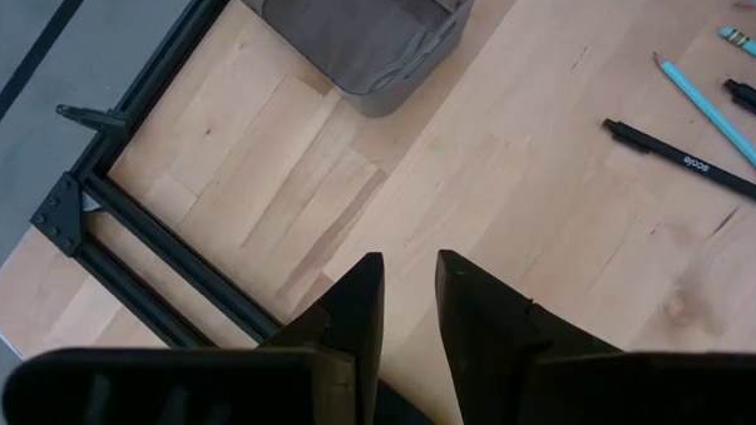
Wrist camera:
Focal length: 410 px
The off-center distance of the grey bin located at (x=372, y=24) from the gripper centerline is 0.006 metres left.
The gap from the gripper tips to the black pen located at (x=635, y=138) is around 0.304 metres.
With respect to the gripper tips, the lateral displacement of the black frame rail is 0.284 metres left.
